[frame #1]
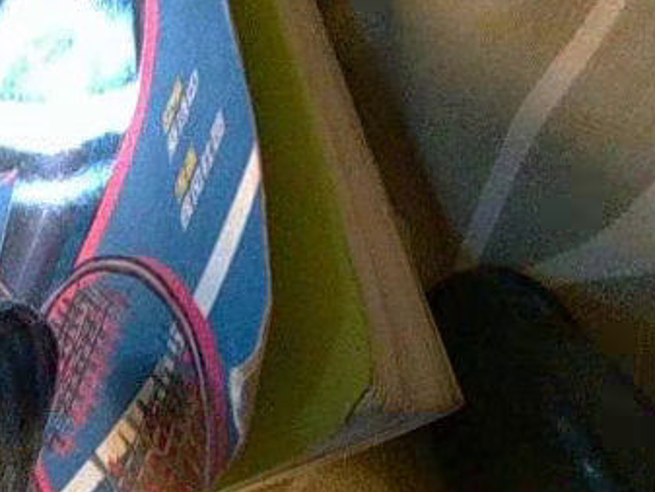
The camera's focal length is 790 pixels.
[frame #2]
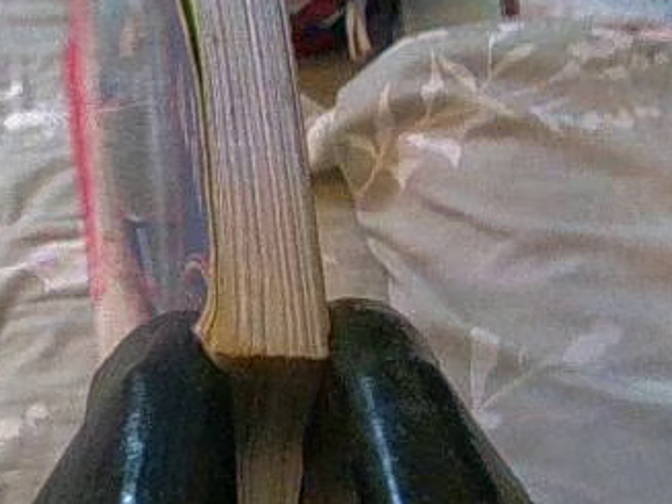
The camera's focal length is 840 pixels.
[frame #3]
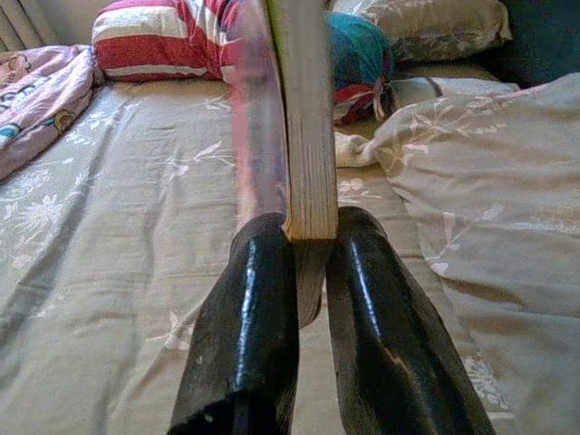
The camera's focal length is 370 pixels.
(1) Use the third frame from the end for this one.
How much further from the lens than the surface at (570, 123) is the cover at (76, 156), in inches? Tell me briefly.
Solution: Close to 1.1 inches.
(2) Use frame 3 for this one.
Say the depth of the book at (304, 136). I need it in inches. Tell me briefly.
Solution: Looks like 3.2 inches.
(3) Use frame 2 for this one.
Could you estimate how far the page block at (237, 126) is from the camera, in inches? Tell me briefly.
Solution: The page block at (237, 126) sits about 3.5 inches away.
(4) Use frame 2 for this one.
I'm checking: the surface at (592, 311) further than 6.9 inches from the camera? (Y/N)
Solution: Y
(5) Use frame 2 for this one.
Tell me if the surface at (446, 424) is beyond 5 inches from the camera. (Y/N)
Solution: N
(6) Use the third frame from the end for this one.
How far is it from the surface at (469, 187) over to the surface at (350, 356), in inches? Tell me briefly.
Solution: They're about 1.2 inches apart.
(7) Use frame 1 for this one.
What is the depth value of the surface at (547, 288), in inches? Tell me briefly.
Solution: The camera is 3.5 inches from the surface at (547, 288).
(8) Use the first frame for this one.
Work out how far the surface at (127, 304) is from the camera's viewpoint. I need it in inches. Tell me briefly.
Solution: Estimated at 4.0 inches.
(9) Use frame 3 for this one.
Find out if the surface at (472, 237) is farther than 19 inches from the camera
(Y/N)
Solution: N
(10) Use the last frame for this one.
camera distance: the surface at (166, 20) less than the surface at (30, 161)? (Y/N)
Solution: N
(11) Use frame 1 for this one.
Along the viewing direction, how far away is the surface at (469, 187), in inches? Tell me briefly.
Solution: It's roughly 3.9 inches from the lens.
